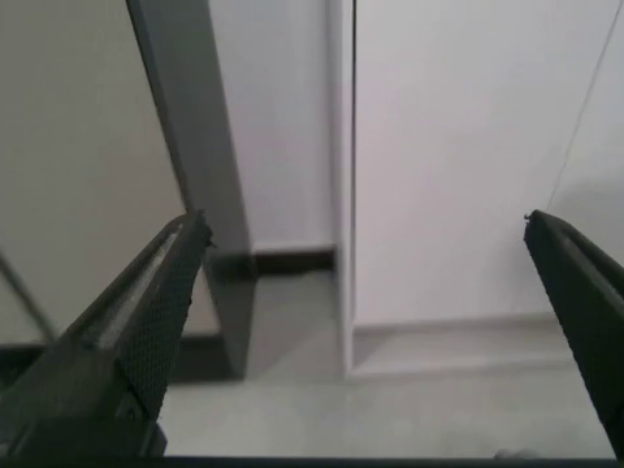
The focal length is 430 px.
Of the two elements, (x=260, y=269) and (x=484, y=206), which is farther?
(x=260, y=269)

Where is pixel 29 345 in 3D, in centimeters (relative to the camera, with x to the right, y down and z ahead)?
(-37.8, 14.9, 58.3)

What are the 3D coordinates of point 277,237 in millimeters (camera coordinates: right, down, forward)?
(-63, 7, 789)

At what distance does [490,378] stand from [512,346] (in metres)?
0.064

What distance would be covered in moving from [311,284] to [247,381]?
0.230 meters

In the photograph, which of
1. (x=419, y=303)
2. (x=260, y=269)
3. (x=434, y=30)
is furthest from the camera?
(x=260, y=269)

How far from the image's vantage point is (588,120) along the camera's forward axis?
0.423 meters

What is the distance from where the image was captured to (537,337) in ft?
2.184

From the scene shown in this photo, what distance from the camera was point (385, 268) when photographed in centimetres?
53.3

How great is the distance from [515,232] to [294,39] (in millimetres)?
399

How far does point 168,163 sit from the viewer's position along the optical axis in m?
0.434

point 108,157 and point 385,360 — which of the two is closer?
point 108,157

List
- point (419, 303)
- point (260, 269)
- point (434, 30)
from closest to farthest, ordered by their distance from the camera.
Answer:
1. point (434, 30)
2. point (419, 303)
3. point (260, 269)

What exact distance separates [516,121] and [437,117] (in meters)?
0.084

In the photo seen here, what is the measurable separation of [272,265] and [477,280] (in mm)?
399

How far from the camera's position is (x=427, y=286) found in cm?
55.6

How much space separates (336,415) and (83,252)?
15.72 inches

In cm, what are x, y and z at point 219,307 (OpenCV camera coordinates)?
(-12.0, 9.6, 55.7)

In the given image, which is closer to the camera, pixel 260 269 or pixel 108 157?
pixel 108 157

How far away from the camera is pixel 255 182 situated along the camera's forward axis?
723 mm

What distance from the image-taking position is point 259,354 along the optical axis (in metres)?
0.705

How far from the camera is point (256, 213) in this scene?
2.493ft

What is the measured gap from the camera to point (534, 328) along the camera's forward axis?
67.5 centimetres
